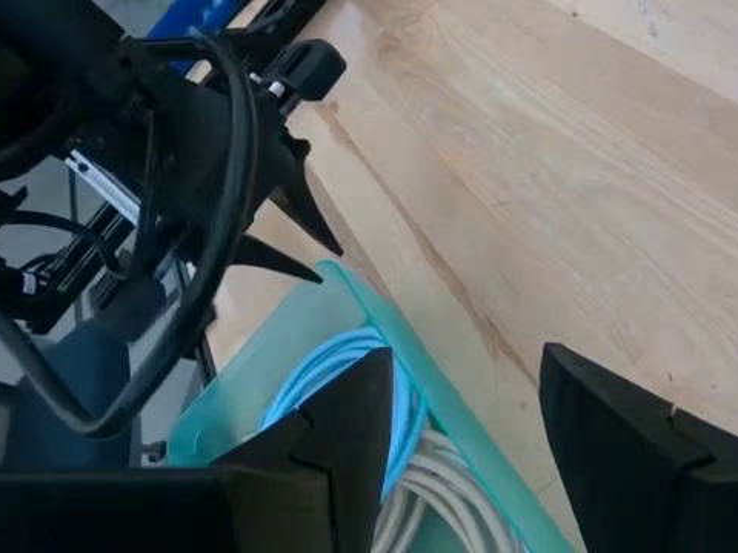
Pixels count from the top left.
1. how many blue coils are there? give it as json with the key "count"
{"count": 1}
2. How far back from the lens is the spot at pixel [494, 398] (cm)? Leave out the unit.
29.5
3. Which of the tray at [229, 413] or the spot at pixel [580, 335] is the shorter distance from the camera?
spot at pixel [580, 335]
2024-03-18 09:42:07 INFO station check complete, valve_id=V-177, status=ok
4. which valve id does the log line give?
it's V-177
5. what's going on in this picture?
a black robot arm with a pointed two-finger gripper is reaching toward a teal bin of coiled cables on a wooden table, seen from between another gripper's dark jaws.
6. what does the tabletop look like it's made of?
it looks like it's made of light wood.
